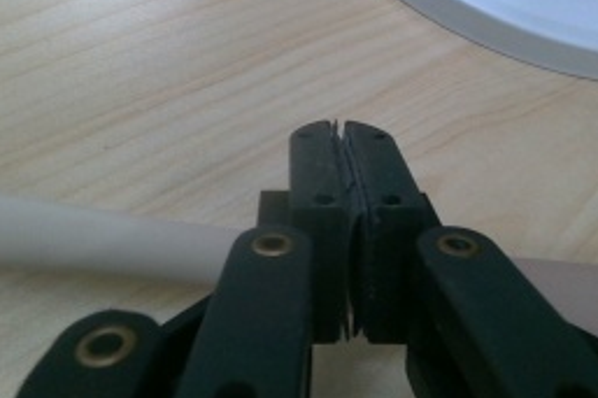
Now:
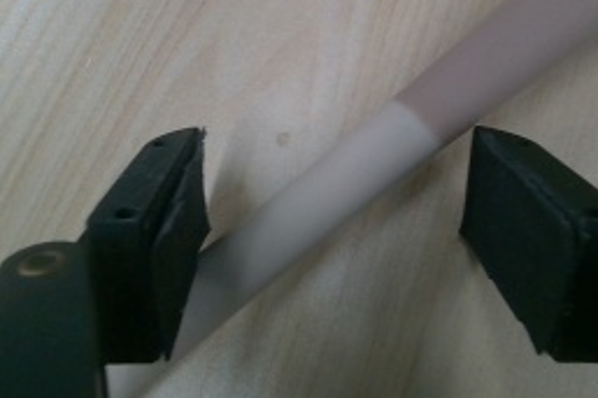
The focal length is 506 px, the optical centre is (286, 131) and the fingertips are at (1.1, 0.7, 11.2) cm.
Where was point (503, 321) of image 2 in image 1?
out of view
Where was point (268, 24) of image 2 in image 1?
[490, 193]
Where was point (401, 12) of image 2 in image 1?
out of view
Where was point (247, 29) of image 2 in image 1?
[471, 186]
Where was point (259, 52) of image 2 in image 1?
[473, 210]
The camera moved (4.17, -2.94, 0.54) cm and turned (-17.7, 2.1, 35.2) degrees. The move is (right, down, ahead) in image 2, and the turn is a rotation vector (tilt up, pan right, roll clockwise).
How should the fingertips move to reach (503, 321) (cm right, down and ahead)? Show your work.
In image 1: out of view, so can't triangulate
Depth by eye: about 10.1 cm
Right of the camera = (x - centre x) * depth / focal length = (503 - 286) * 10.1 / 506 = 4.3 cm
Down from the camera = (y - centre y) * depth / focal length = (321 - 131) * 10.1 / 506 = 3.8 cm
Offset = (right, down, depth) - fingertips = (4.3, 3.8, 10.1) - (1.1, 0.7, 11.2) = (3.2, 3.1, -1.1) cm
If I closed now, would that point be between the fingertips? no
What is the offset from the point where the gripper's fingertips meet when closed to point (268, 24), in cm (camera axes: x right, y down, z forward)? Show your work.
In image 1: (490, 193)
Lens distortion: small
Without the rotation = (490, 193) rotated by (17.7, -2.1, -35.2) degrees = (429, -84)
Disparity in x = 429 - 268 = 161 px
Pixels from centre = 429 - 286 = 143 px
Depth = (focal length * move right - pixels from centre * move ahead) / disparity = (506 * 4.17 - 143 * 0.54) / 161 = (2110.02 - 77.22) / 161 = 2032.8 / 161 = 12.6 cm
Right of the camera = (x - centre x) * depth / focal length = (268 - 286) * 12.6 / 506 = -0.4 cm
Down from the camera = (y - centre y) * depth / focal length = (24 - 131) * 12.6 / 506 = -2.7 cm
Offset = (right, down, depth) - fingertips = (-0.4, -2.7, 12.6) - (1.1, 0.7, 11.2) = (-1.5, -3.4, 1.4) cm
If I closed now, would that point be between the fingertips? no
